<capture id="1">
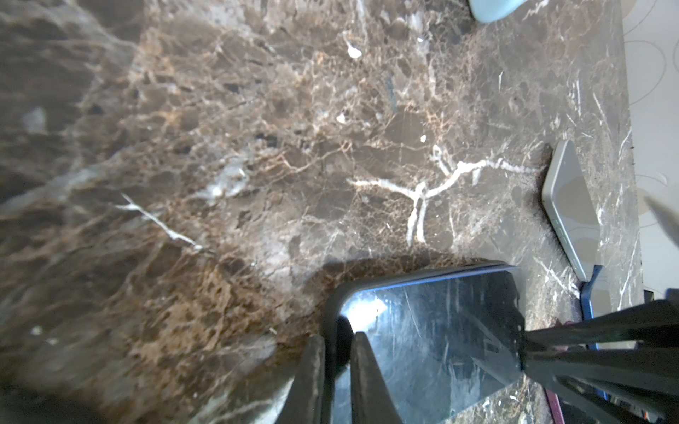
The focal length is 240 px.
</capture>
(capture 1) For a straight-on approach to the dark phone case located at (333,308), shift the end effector 0.000 metres to the left and 0.015 metres up.
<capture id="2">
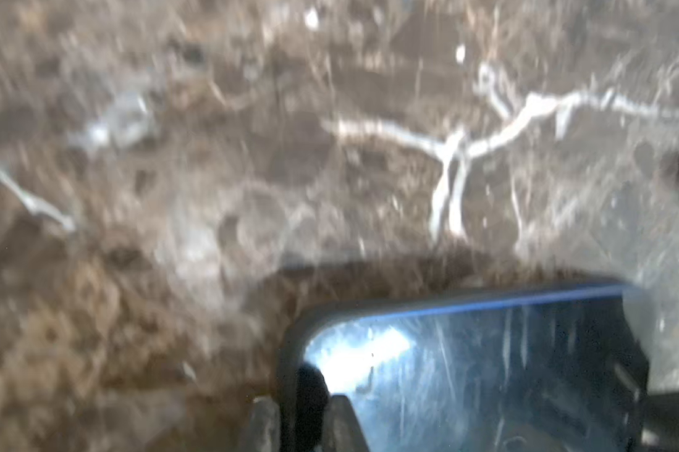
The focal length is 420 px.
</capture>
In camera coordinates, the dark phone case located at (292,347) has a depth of 0.094 metres.
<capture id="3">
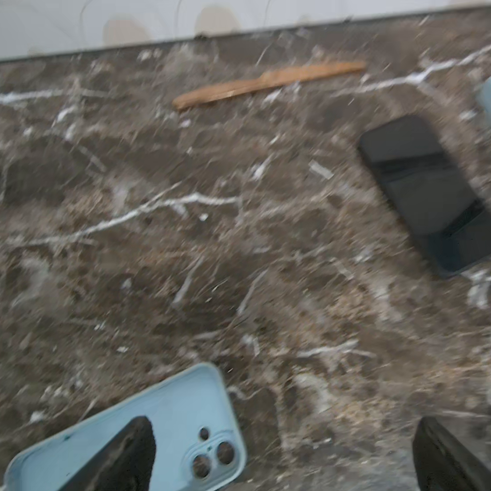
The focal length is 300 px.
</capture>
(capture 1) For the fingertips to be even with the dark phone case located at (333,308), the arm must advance 0.006 metres.
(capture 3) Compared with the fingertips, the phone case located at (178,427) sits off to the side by 0.072 metres to the left.
